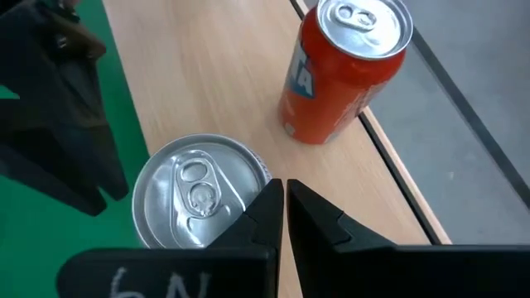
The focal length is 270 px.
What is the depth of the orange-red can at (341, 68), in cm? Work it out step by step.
Real size ≈ 5.9 cm
Edge pixels: (293, 55), (387, 81)
Size in the image = √((387 - 293)² + (81 - 55)²) = 98 px
Distance = focal length · real size / size in the image = 270 · 5.9 / 98 = 16.3 cm
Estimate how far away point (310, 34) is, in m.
0.151
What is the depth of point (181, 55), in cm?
27.5
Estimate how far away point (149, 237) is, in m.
0.102
